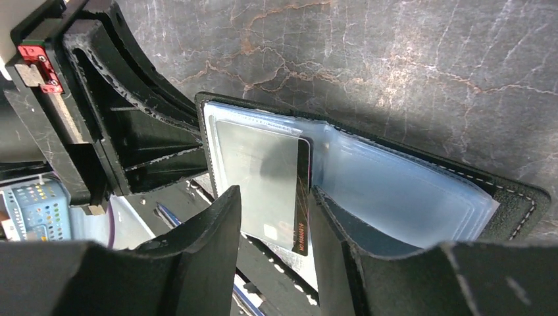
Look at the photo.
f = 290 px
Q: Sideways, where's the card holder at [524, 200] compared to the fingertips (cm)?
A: 9.0 cm to the right
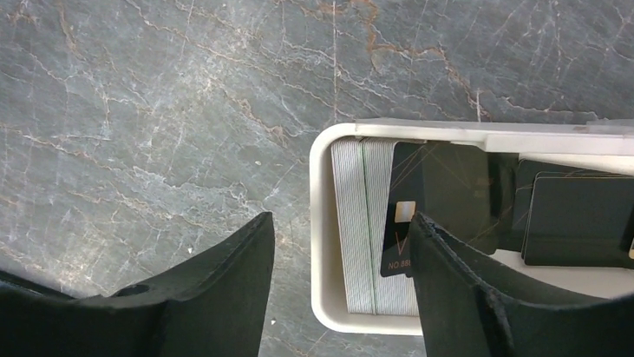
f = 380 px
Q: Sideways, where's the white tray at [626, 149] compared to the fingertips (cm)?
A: 11.1 cm to the right
